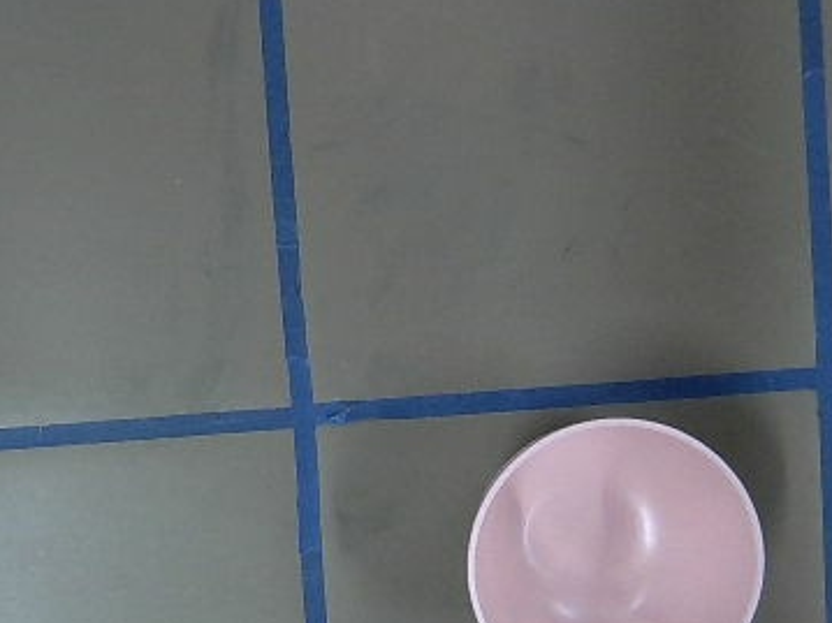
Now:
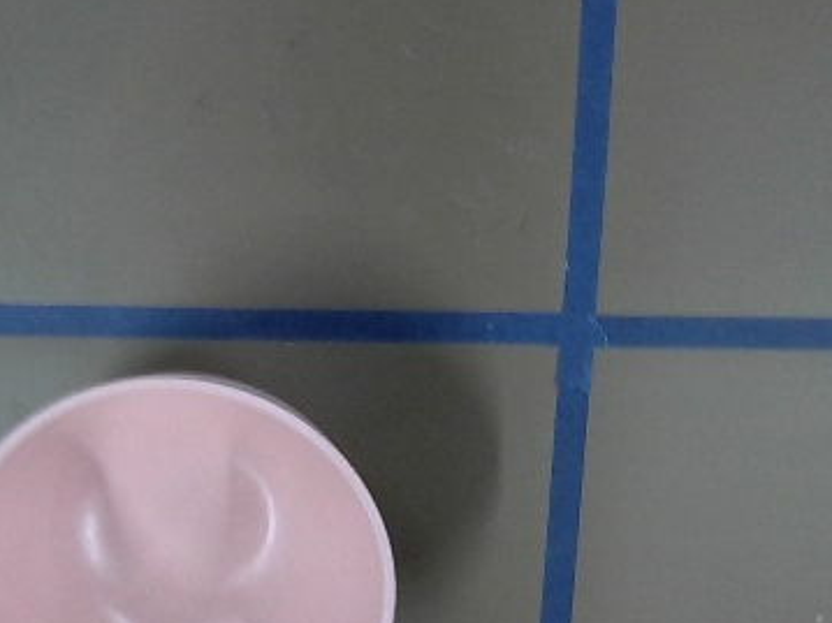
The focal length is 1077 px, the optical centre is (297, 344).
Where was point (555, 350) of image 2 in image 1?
[814, 393]
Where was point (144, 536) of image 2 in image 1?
[548, 549]
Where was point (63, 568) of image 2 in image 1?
[502, 573]
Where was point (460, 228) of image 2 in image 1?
[744, 317]
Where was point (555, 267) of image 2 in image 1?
[809, 337]
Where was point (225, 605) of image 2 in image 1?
[609, 594]
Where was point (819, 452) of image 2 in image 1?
out of view
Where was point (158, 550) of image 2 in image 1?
[558, 558]
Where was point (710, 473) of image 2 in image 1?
out of view
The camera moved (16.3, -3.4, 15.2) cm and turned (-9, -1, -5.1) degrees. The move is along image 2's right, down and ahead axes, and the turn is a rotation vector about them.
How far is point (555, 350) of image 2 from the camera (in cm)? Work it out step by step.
In image 1: (814, 393)
Lens distortion: small
With the camera's turn undone = (814, 393) rotated by (9, 1, 5.1) degrees = (839, 271)
Shift in x = 839 - 555 = 284 px
Pixels from centre = 839 - 297 = 542 px
Depth = (focal length * move right - pixels from centre * move ahead) / shift = (1077 * 16.3 - 542 * 15.2) / 284 = (17555.1 - 8238.4) / 284 = 9316.7 / 284 = 32.8 cm
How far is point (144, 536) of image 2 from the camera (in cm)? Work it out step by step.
In image 1: (548, 549)
Lens distortion: small
With the camera's turn undone = (548, 549) rotated by (9, 1, 5.1) degrees = (551, 400)
Shift in x = 551 - 144 = 407 px
Pixels from centre = 551 - 297 = 254 px
Depth = (focal length * move right - pixels from centre * move ahead) / shift = (1077 * 16.3 - 254 * 15.2) / 407 = (17555.1 - 3860.8) / 407 = 13694.3 / 407 = 33.6 cm
